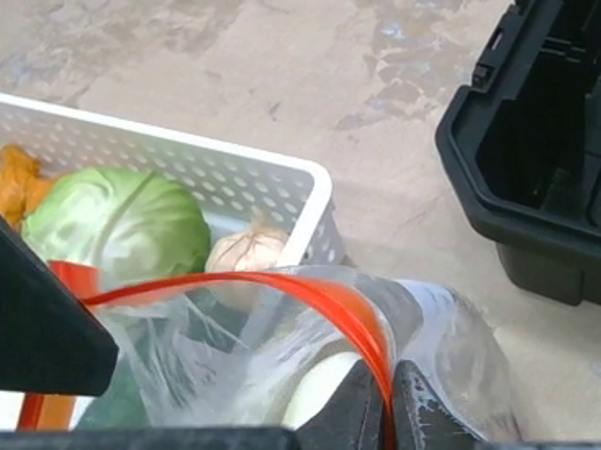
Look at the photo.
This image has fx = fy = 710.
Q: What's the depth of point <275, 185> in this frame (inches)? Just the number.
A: 16.4
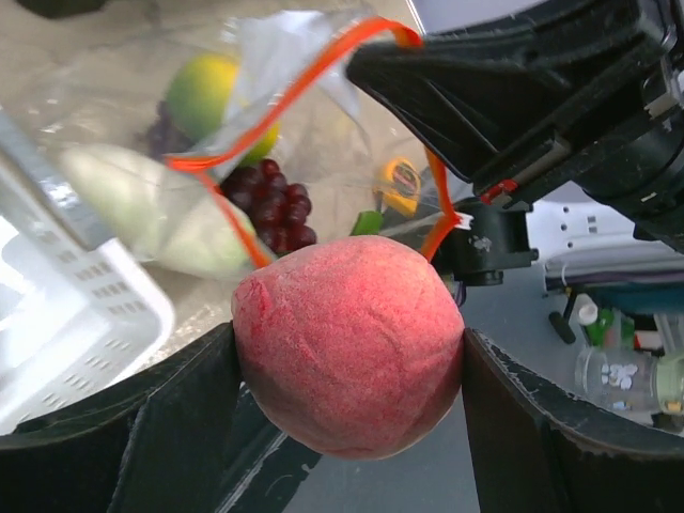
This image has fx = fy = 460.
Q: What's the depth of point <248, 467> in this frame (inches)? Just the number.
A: 15.3
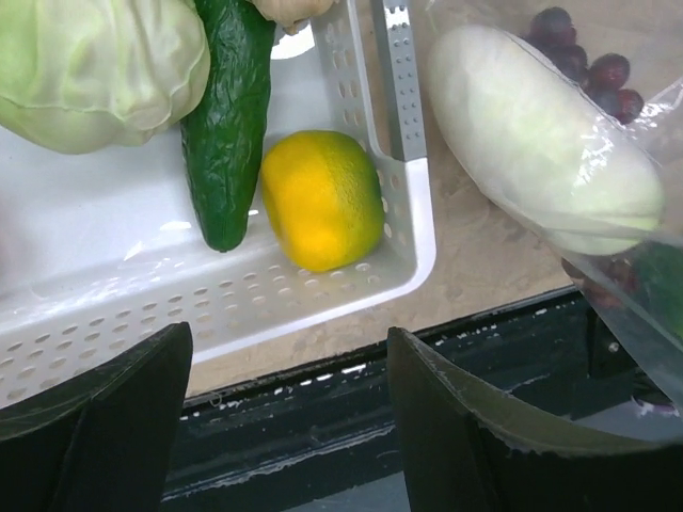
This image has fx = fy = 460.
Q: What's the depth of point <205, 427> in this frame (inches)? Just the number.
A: 12.4
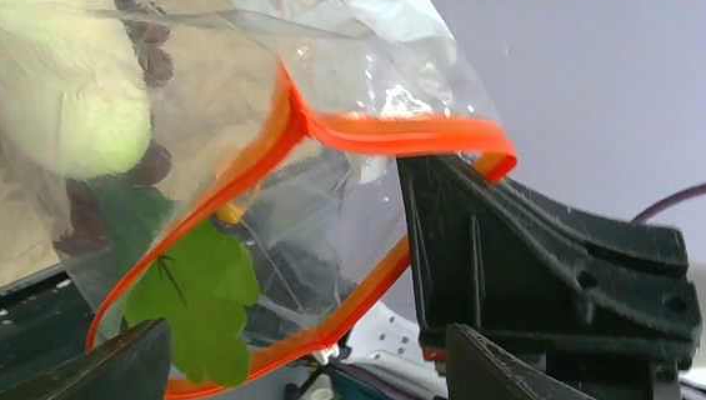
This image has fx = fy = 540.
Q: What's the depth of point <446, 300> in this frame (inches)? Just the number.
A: 8.4
